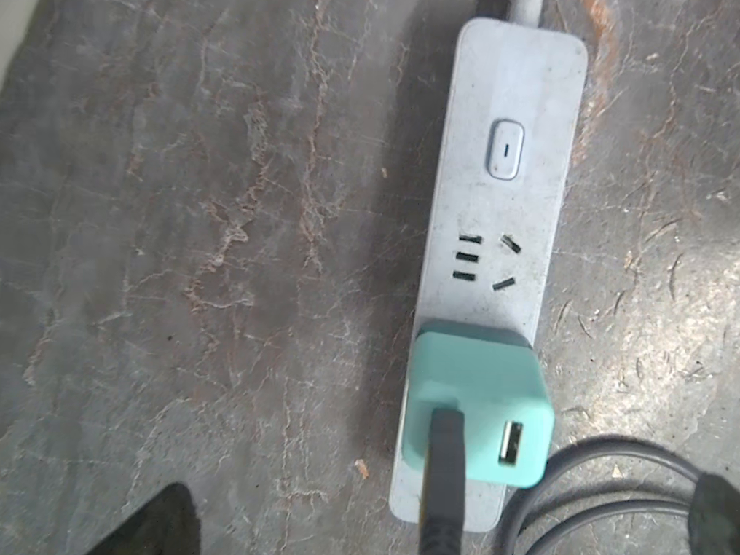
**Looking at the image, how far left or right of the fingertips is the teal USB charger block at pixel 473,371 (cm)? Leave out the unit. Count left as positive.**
-1.0

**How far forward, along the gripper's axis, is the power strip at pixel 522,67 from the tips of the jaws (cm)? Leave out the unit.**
10.5

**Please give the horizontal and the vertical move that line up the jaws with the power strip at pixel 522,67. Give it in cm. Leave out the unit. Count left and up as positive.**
(-2.7, 6.2)

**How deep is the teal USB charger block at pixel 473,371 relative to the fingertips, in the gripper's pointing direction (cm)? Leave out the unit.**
4.8

